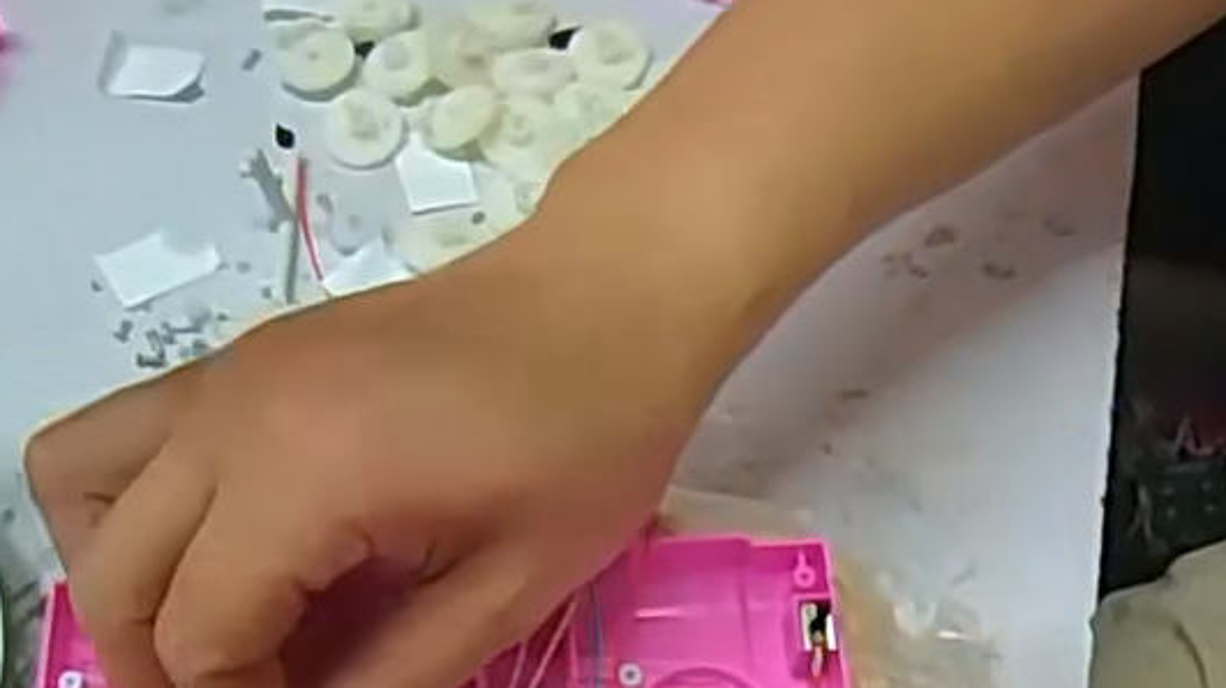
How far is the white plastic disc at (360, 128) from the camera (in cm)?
40.5
